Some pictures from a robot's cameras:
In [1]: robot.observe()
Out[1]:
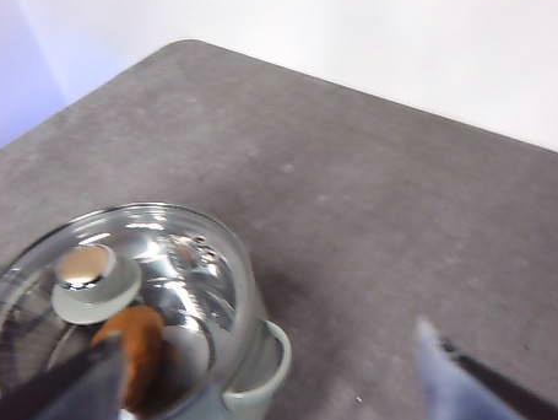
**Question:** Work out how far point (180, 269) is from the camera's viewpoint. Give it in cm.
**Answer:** 52.6 cm.

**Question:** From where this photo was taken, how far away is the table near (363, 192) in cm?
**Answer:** 71.0 cm.

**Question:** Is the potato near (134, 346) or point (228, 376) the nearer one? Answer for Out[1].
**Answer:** Point (228, 376).

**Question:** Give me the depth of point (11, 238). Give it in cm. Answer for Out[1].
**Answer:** 72.6 cm.

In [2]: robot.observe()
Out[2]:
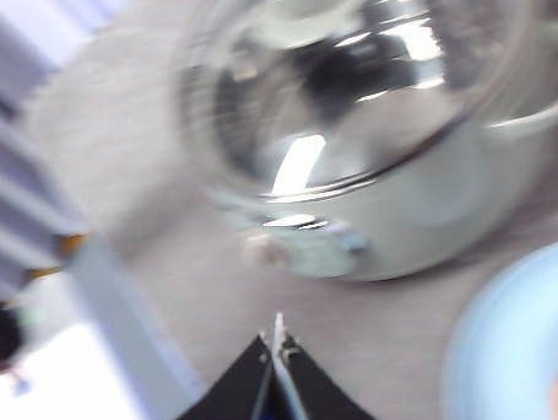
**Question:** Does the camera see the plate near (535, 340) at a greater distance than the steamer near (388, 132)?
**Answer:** No.

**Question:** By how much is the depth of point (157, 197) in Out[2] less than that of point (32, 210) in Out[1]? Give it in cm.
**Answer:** 19.1 cm.

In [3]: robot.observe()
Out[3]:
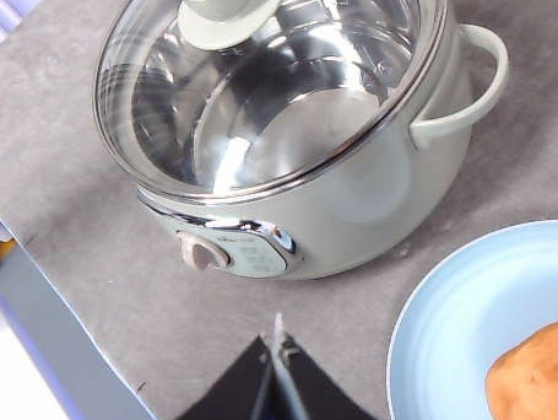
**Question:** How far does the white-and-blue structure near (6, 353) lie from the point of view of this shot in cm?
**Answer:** 53.0 cm.

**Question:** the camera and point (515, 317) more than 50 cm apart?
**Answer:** No.

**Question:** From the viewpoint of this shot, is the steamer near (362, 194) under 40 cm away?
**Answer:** Yes.

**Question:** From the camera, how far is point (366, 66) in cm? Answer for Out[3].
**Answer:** 44.3 cm.

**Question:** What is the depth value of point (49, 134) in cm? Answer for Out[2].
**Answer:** 72.2 cm.

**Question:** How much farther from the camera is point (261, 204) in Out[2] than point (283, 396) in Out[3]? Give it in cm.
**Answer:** 22.9 cm.

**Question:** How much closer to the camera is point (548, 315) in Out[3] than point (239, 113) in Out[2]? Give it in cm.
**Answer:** 11.2 cm.

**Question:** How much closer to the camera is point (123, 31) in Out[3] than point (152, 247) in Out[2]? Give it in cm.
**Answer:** 13.8 cm.

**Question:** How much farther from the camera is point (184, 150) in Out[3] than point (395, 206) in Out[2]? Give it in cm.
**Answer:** 13.4 cm.

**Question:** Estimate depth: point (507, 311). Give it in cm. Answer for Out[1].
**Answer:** 55.8 cm.

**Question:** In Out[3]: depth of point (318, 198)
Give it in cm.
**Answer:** 31.4 cm.

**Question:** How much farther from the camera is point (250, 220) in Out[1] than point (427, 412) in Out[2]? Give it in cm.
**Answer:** 34.5 cm.

